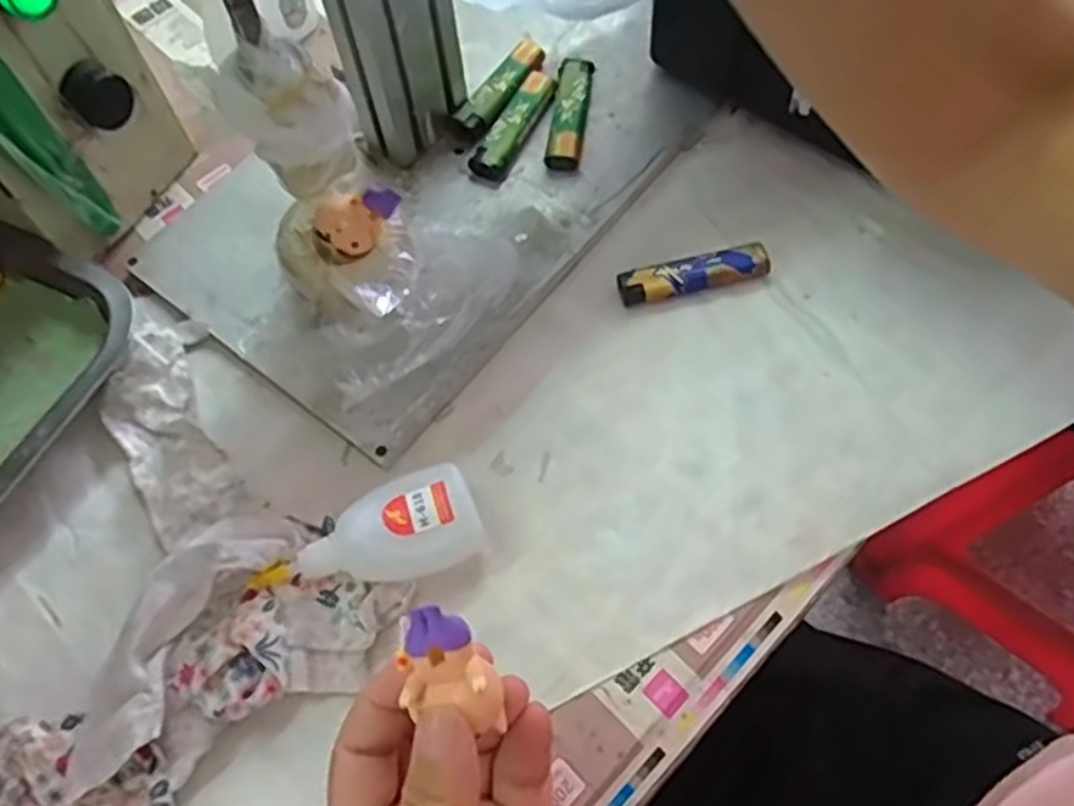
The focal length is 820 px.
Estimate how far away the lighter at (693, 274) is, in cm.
43.9
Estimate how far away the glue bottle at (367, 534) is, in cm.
37.0
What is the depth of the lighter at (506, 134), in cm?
48.5
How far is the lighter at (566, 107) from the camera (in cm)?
48.7
